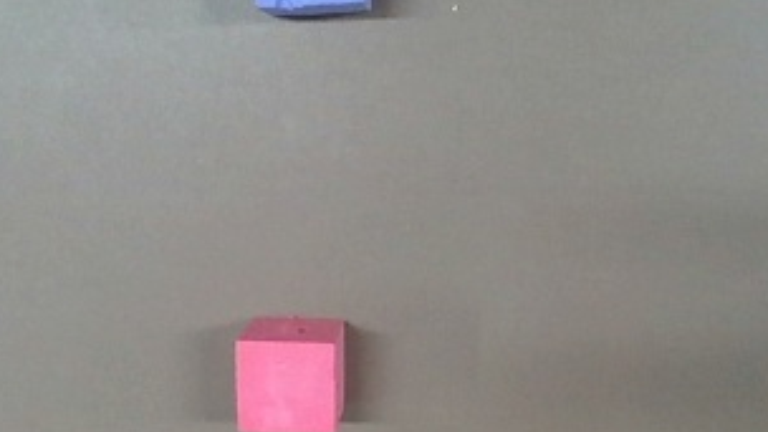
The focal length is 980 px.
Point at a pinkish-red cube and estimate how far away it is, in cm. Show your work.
Position in the image: (289, 357)
Edge pixels: (236, 377), (342, 377)
Apparent size = 342 − 236 = 106 px
True size ≈ 6.4 cm
Distance = focal length × true size ÷ apparent size = 980 × 6.4 ÷ 106 = 59.2 cm
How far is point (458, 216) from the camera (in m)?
0.618
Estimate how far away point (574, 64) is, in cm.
59.6
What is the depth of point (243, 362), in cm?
58.5
